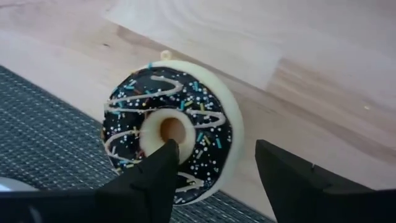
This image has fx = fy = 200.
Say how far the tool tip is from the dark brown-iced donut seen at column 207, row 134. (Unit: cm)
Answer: around 1.4 centimeters
